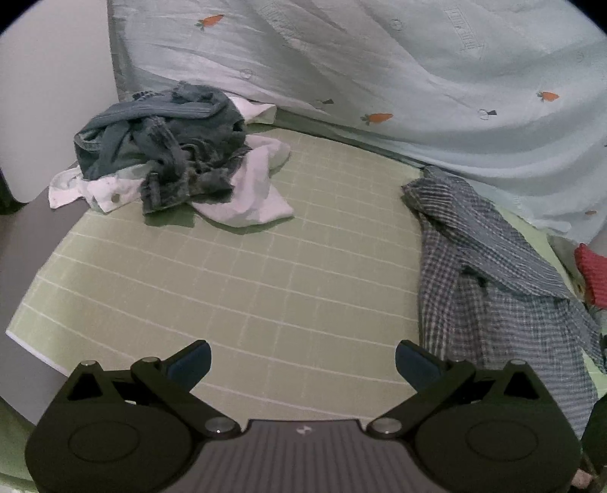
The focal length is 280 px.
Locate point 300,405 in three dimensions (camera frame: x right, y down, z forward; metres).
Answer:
(-0.002, 0.132, 0.268)

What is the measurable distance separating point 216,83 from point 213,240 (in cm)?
46.3

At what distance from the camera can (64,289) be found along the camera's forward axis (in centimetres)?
28.1

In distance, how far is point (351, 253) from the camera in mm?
421

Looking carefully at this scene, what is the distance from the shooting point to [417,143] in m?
0.62

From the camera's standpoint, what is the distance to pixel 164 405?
0.228 feet

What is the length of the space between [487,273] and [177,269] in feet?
1.59

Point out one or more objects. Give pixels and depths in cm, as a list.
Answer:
- pale blue carrot-print sheet [436, 76]: 47.7 cm
- green gridded mat [235, 288]: 34.4 cm

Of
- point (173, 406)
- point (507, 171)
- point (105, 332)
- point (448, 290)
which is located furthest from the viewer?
point (507, 171)

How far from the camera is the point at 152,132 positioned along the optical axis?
1.199ft

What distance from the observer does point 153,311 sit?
0.30m

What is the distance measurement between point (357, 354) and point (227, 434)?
27.8 centimetres

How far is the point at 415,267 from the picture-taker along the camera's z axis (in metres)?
0.43

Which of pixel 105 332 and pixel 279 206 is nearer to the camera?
pixel 105 332

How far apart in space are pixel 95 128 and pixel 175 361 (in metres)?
0.48

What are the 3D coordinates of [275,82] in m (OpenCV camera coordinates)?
(-0.063, -0.461, 0.557)

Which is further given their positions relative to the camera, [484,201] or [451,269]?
[484,201]

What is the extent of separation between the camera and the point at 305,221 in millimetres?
447
